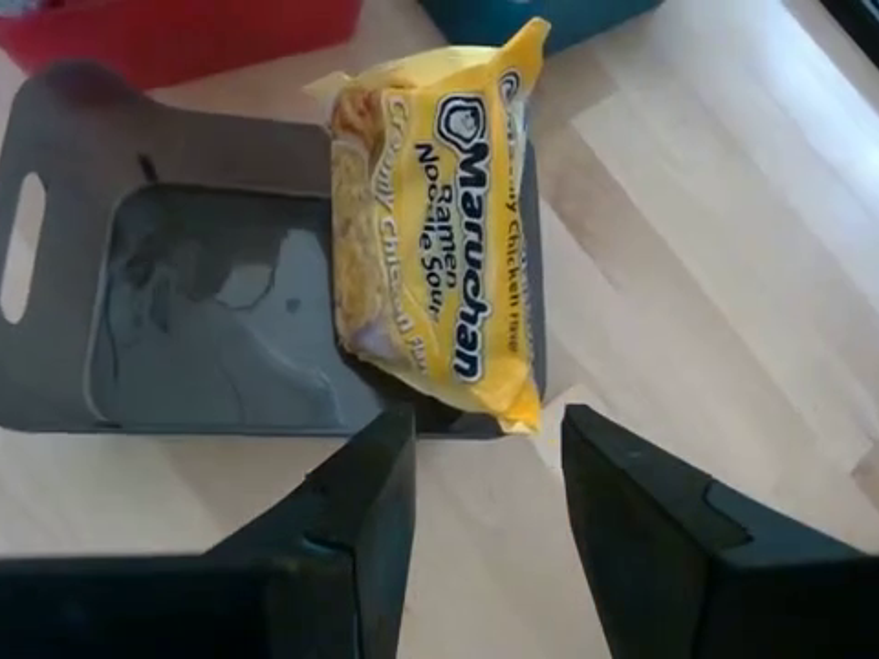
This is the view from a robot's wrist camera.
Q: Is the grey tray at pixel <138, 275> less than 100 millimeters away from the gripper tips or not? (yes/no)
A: no
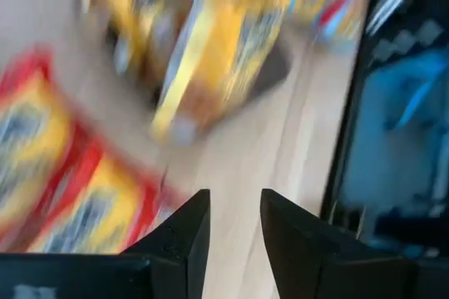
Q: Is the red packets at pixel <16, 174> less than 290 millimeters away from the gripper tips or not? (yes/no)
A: yes
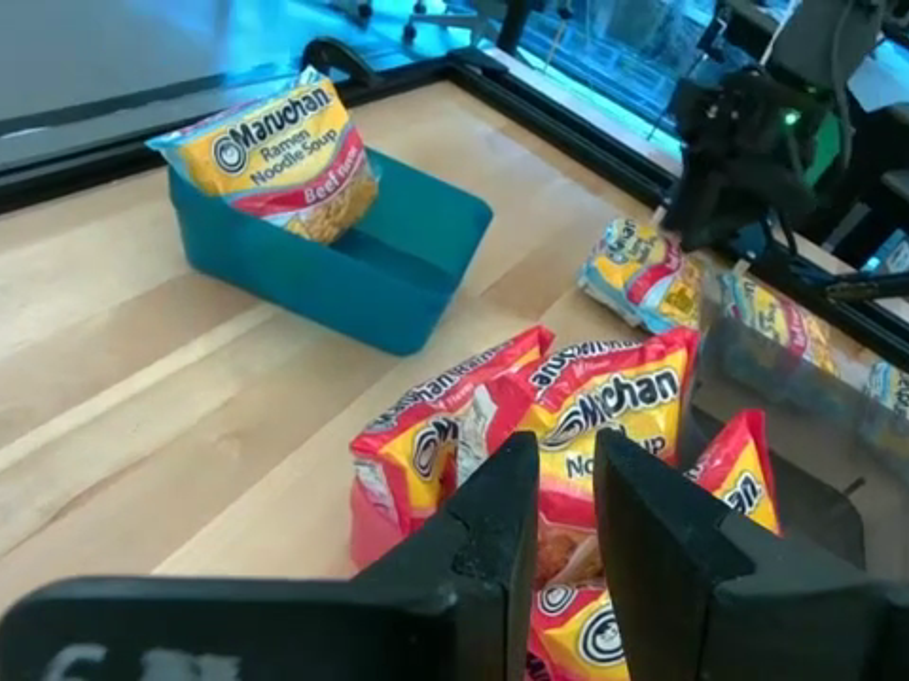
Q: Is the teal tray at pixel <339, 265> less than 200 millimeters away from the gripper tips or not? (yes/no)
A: no
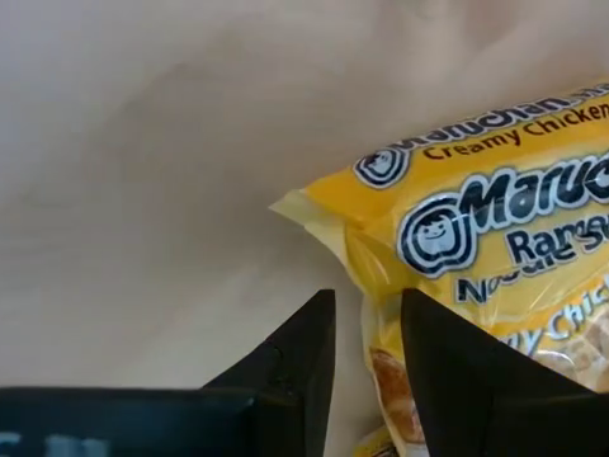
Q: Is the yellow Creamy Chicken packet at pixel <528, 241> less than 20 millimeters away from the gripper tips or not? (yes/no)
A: no
